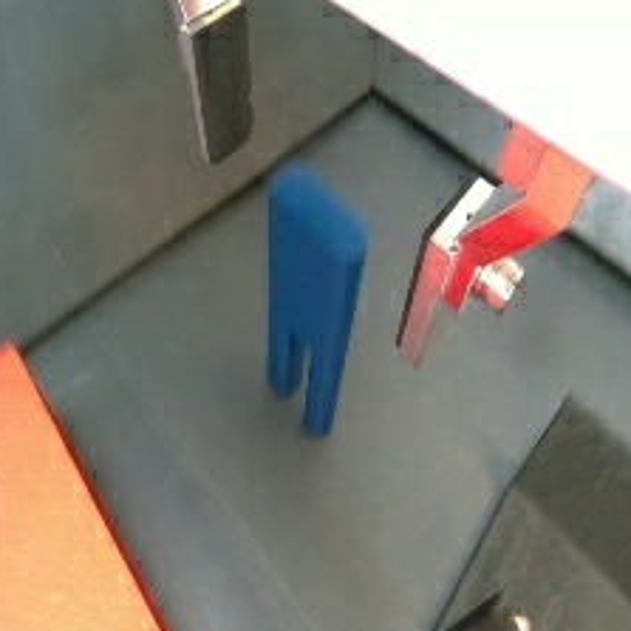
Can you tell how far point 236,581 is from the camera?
around 0.187 m
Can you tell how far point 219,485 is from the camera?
around 0.205 m
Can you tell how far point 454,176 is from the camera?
around 0.329 m
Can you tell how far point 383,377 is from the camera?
around 0.242 m
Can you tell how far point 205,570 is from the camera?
around 0.188 m
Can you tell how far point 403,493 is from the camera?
around 0.213 m
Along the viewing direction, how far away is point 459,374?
around 0.248 m
